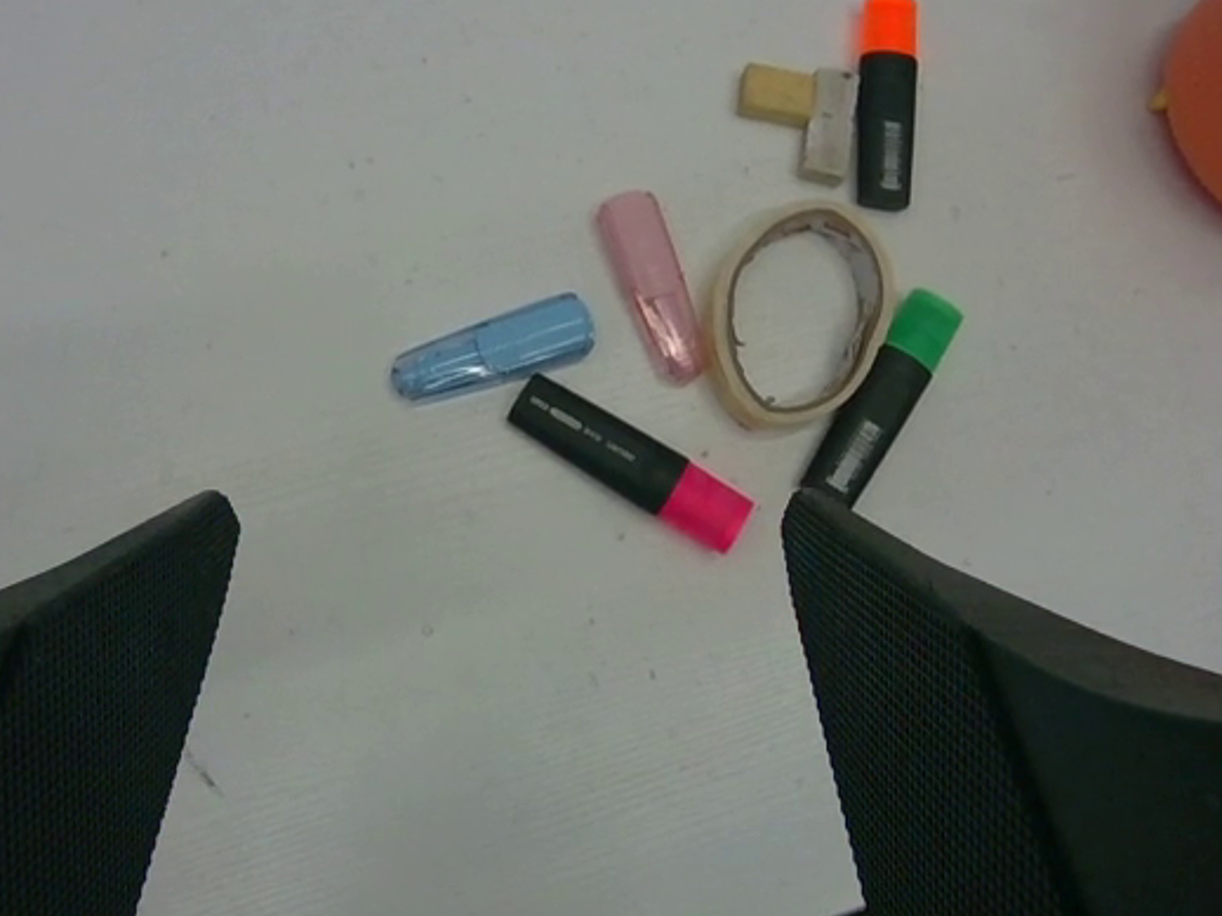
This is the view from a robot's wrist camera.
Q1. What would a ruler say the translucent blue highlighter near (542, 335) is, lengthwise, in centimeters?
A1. 8.4 cm

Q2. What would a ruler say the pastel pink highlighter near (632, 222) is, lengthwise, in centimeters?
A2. 8.6 cm

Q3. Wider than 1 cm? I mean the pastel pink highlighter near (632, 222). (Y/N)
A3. Y

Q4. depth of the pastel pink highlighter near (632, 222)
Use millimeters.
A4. 394 mm

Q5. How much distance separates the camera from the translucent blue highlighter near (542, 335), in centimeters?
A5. 37.8 cm

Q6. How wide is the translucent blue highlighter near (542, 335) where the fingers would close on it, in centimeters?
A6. 2.6 cm

